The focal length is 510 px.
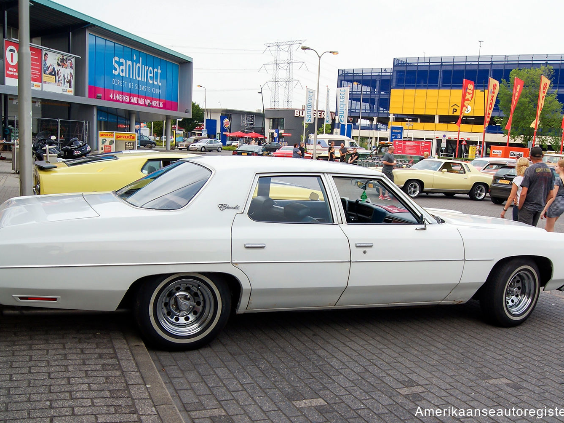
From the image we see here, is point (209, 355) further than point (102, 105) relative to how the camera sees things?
No

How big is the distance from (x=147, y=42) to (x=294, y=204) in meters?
40.1

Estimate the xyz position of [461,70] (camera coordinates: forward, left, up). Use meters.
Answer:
(73.84, -25.70, 20.14)

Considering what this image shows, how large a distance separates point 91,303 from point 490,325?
3.78m

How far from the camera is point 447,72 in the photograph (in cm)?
7488

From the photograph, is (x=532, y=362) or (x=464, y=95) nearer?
(x=532, y=362)

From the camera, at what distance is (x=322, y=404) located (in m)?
3.33

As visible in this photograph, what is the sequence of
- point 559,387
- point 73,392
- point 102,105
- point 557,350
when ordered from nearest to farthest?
point 73,392, point 559,387, point 557,350, point 102,105

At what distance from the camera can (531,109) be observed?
50944 millimetres

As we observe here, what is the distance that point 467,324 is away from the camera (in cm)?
517

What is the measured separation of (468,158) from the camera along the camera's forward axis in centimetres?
5936

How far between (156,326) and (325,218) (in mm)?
1648

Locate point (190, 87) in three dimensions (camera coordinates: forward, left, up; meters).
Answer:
(48.76, 8.71, 11.82)

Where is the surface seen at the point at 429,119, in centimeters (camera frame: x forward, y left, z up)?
(8029, -2293, 1439)

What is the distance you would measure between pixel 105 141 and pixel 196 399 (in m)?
27.1

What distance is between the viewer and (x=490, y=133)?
244 feet

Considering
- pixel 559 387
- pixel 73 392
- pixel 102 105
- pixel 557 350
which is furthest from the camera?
pixel 102 105

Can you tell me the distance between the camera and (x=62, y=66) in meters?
33.2

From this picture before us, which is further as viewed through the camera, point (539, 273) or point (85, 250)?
point (539, 273)

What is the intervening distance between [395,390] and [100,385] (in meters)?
1.99

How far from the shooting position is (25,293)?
3545 mm

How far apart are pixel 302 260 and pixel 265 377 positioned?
0.97 m

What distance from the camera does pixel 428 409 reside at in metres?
3.39
